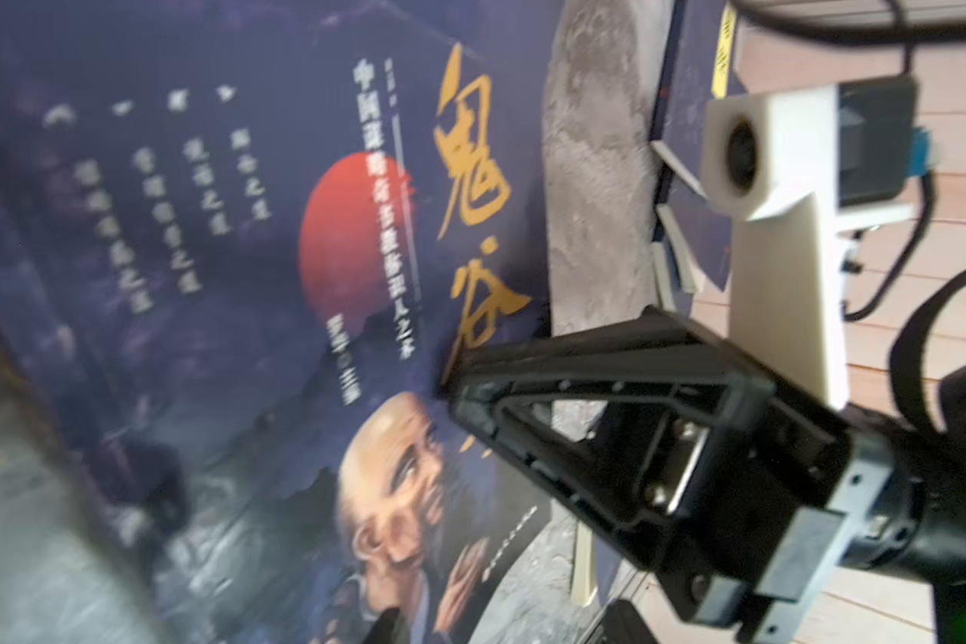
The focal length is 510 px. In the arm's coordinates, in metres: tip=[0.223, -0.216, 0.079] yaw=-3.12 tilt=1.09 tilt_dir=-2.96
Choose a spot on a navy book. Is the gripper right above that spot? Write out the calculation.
Navy book: pixel (212, 151)
Where the gripper would land: (307, 530)
Error right in the image ≈ -0.010 m
Error up in the image ≈ 0.078 m
Image right, in the arm's axes = (cos(yaw), sin(yaw)) = (cos(-3.12), sin(-3.12)) = (-1.000, -0.022)
Image up, in the arm's axes = (-sin(yaw), cos(yaw)) = (0.022, -1.000)
Move = error right × image right + error up × image up = -0.010 × (-1.000, -0.022) + 0.078 × (0.022, -1.000) = (0.012, -0.078) m
Goal = tip + move = (0.223, -0.216) + (0.012, -0.078) = (0.235, -0.294) m
Length of the move = √(0.012² + (-0.078)²) = 0.079 m
Lined up (within 0.02 m)? 0.079 ≥ 0.02, so no
